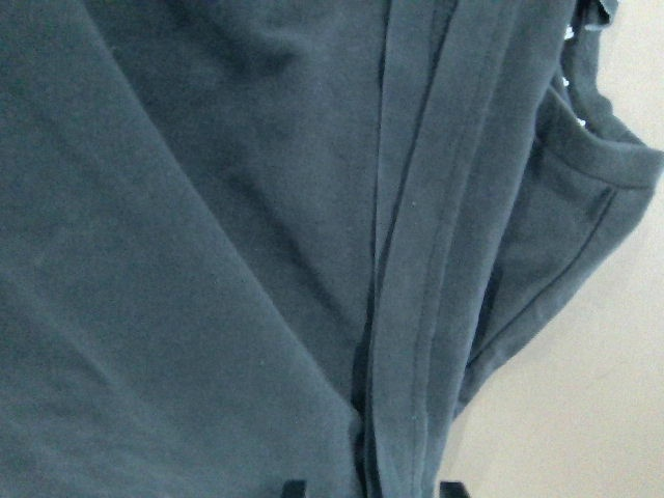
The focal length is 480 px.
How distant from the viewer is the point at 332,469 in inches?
6.71

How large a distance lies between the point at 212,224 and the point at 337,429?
84mm

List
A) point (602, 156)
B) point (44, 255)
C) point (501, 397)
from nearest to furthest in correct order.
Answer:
point (44, 255) → point (602, 156) → point (501, 397)

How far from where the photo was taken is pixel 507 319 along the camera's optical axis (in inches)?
7.51

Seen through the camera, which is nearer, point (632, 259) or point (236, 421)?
point (236, 421)

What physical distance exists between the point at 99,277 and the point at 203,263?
32 mm

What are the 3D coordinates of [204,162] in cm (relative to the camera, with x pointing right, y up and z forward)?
(-4.3, 2.8, 16.0)

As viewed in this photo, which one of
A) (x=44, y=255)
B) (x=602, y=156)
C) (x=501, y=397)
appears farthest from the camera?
(x=501, y=397)

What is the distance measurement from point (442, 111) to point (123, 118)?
105 mm

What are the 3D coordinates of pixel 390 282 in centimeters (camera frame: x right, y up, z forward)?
(2.1, -1.3, 17.5)

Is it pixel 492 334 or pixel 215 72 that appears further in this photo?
pixel 492 334

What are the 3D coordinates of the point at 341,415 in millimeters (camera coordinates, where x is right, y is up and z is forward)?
(3, -61, 173)

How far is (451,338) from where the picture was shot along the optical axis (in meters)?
0.177

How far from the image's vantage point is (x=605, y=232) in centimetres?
18.3

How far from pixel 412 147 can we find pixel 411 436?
10.6 cm

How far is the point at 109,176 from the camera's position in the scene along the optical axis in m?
0.146

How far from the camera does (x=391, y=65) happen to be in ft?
0.554

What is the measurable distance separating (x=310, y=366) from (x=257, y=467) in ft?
0.125

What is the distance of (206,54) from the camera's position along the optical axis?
0.509 feet

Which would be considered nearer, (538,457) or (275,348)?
(275,348)

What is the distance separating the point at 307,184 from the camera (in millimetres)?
166

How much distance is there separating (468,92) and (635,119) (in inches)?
3.88

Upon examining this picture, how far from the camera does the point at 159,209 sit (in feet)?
0.492
